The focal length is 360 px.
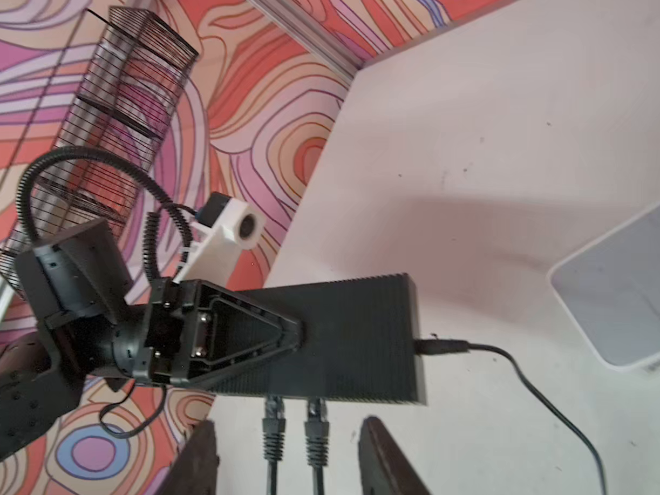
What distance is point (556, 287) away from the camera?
258mm

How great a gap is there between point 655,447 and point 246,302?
0.764ft

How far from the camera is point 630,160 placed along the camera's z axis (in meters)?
0.277

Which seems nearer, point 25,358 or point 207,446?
point 207,446

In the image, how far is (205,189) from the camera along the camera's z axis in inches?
24.81

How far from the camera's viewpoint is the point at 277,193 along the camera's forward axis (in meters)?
0.700

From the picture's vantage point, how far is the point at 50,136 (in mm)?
492

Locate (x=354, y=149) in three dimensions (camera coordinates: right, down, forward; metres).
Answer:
(0.035, -0.146, 0.583)

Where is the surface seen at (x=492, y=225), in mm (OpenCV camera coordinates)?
(139, -19, 339)

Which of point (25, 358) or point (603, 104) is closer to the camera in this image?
point (25, 358)

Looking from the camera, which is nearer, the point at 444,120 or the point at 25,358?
the point at 25,358

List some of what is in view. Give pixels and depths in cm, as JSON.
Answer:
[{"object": "power lead", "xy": [443, 346], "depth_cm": 21.9}, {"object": "switch", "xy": [345, 334], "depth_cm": 22.2}]

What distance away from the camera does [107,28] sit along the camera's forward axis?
49.3 centimetres

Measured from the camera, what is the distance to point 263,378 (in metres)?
0.231

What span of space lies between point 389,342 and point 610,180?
0.654ft

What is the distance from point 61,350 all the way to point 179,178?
415 mm

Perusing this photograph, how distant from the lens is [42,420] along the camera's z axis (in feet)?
0.784

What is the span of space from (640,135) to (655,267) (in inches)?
4.11
